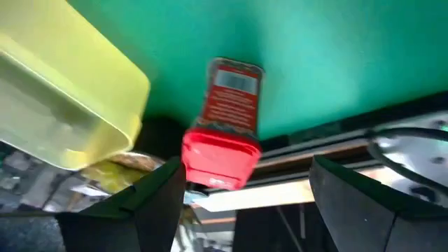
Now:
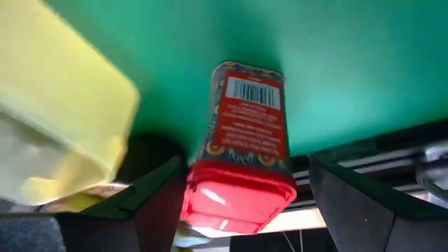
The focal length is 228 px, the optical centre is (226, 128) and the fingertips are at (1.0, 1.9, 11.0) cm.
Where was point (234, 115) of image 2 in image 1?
[220, 98]
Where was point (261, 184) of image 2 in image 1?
[233, 145]
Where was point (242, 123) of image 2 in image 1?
[225, 104]
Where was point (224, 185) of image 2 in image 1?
[208, 145]
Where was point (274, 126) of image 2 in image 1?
[249, 106]
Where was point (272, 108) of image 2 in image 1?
[249, 93]
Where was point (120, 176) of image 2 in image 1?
[136, 147]
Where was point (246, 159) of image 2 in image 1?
[225, 128]
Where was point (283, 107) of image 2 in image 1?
[259, 93]
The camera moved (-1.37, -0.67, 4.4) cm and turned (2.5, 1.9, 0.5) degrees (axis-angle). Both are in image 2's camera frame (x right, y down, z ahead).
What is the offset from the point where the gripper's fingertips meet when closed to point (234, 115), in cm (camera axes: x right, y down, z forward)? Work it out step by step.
In image 1: (220, 98)
Lens distortion: small
Without the rotation = (220, 98) rotated by (-2.5, -1.9, -0.5) degrees = (212, 108)
Disparity in x = 212 - 234 = -22 px
Pixels from centre = 212 - 226 = -14 px
Depth = (focal length * move right - pixels from centre * move ahead) / disparity = (228 * (-1.37) - (-14) * 4.4) / (-22) = (-312.36 - (-61.6)) / (-22) = -250.76 / (-22) = 11.4 cm
Right of the camera = (x - centre x) * depth / focal length = (234 - 226) * 11.4 / 228 = 0.4 cm
Down from the camera = (y - centre y) * depth / focal length = (115 - 128) * 11.4 / 228 = -0.7 cm
From the fingertips = (right, down, depth) - fingertips = (0.4, -0.7, 11.4) - (1.0, 1.9, 11.0) = (-0.6, -2.6, 0.4) cm
Between the fingers? no
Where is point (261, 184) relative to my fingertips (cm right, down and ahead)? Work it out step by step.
In image 1: (233, 145)
Lens distortion: small
Without the rotation = (233, 145) rotated by (-2.5, -1.9, -0.5) degrees = (226, 155)
Disparity in x = 226 - 261 = -35 px
Pixels from centre = 226 - 226 = 0 px
Depth = (focal length * move right - pixels from centre * move ahead) / disparity = (228 * (-1.37) - 0 * 4.4) / (-35) = (-312.36 - 0) / (-35) = -312.36 / (-35) = 8.9 cm
Right of the camera = (x - centre x) * depth / focal length = (261 - 226) * 8.9 / 228 = 1.4 cm
Down from the camera = (y - centre y) * depth / focal length = (184 - 128) * 8.9 / 228 = 2.2 cm
From the fingertips = (right, down, depth) - fingertips = (1.4, 2.2, 8.9) - (1.0, 1.9, 11.0) = (0.4, 0.3, -2.1) cm
Between the fingers? yes
